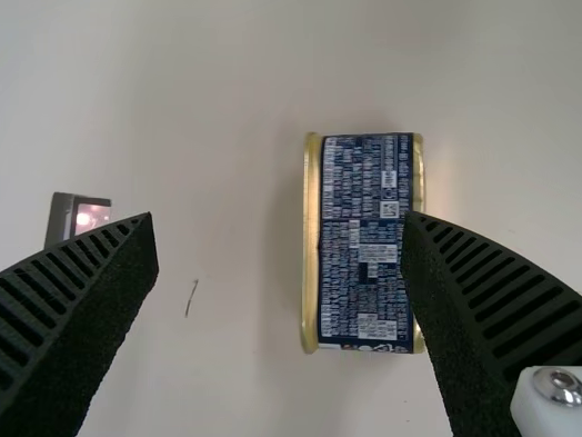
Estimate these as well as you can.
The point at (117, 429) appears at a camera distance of 0.27 meters.
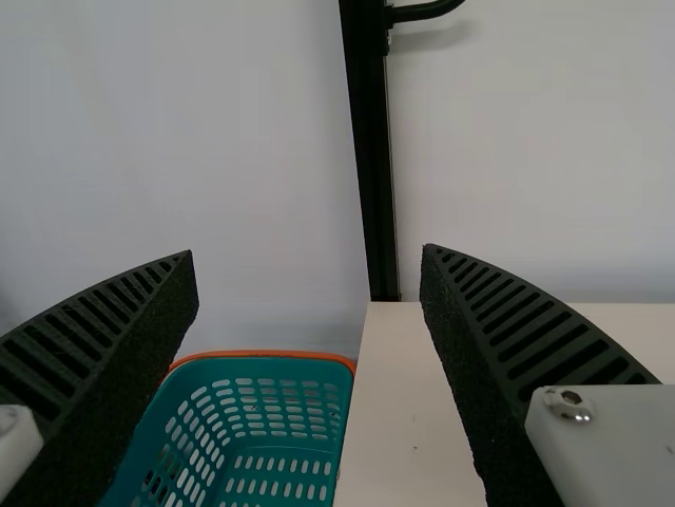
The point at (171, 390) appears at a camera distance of 0.55 meters.
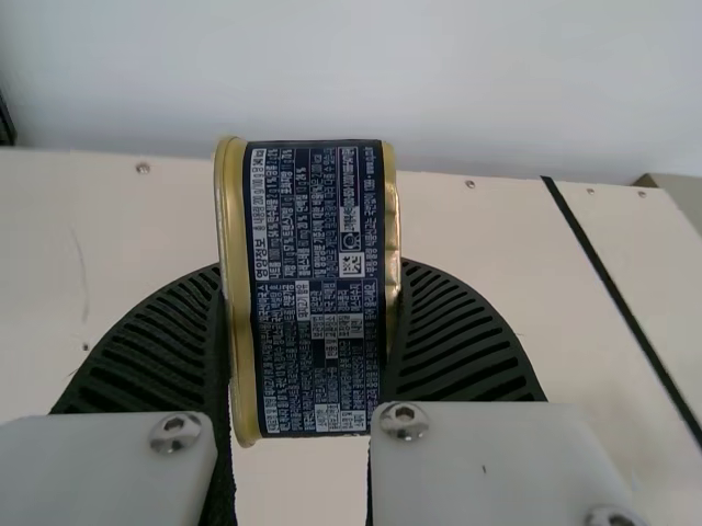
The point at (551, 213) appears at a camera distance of 0.65 meters.
